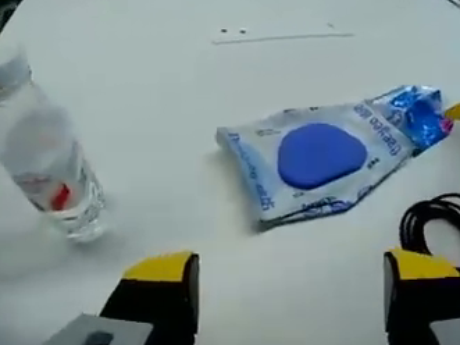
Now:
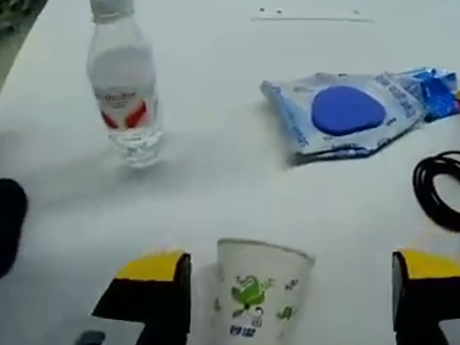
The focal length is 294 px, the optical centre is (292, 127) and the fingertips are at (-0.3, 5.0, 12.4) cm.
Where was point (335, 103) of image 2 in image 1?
[307, 146]
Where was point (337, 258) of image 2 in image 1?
[316, 327]
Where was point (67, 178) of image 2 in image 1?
[16, 250]
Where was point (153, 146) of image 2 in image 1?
[96, 215]
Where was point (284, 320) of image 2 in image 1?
out of view
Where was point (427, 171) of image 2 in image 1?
[417, 218]
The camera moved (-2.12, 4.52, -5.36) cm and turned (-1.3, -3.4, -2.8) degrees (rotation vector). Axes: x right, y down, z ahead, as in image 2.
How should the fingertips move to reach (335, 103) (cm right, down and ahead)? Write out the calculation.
In image 1: (307, 146)
Lens distortion: small
With the camera's turn undone = (307, 146) rotated by (1.3, 3.4, 2.8) degrees = (324, 141)
Shift in y = 141 − 103 = 38 px
Pixels from centre = 141 − 127 = 14 px
Depth = (focal length × move down − pixels from centre × move ahead) / shift = (294 × 4.52 − 14 × (-5.36)) / 38 = (1328.88 − (-75.04)) / 38 = 1403.92 / 38 = 36.9 cm
Right of the camera = (x − centre x) × depth / focal length = (335 − 292) × 36.9 / 294 = 5.4 cm
Down from the camera = (y − centre y) × depth / focal length = (103 − 127) × 36.9 / 294 = -3.0 cm
From the fingertips = (right, down, depth) − fingertips = (5.4, -3.0, 36.9) − (-0.3, 5.0, 12.4) = (5.7, -8.0, 24.5) cm
Between the fingers? no
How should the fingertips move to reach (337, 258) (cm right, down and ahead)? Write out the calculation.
In image 1: (316, 327)
Lens distortion: too large to triangulate
Estimated depth ≈ 24.6 cm
Right of the camera ≈ 4.0 cm
Down from the camera ≈ 11.8 cm
From the fingertips = (right, down, depth) − fingertips = (4.0, 11.8, 24.6) − (-0.3, 5.0, 12.4) = (4.3, 6.8, 12.2) cm
Between the fingers? no
